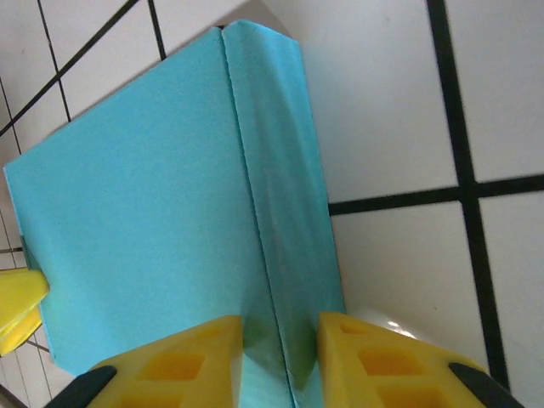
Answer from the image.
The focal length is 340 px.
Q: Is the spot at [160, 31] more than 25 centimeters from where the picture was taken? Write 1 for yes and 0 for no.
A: 0
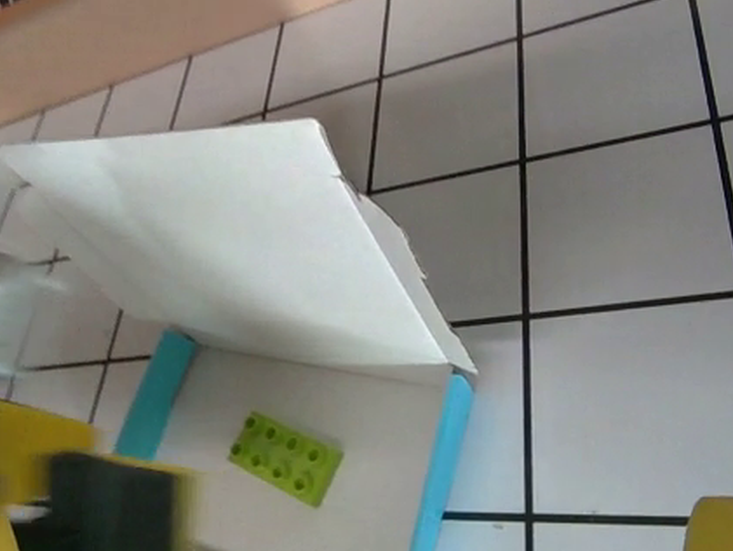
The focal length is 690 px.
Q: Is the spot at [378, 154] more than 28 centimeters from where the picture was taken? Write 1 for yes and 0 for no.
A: 1
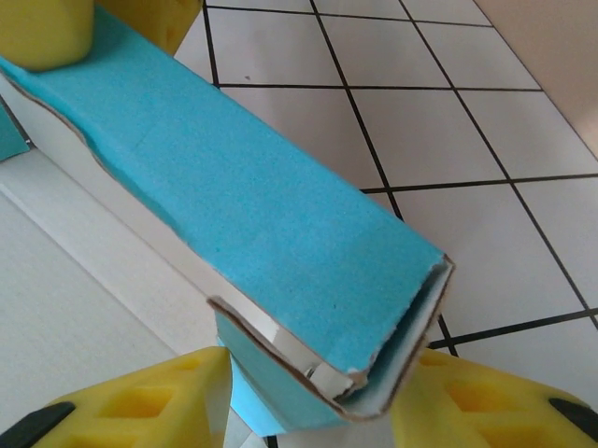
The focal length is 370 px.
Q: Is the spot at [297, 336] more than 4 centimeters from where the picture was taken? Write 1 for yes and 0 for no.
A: 1
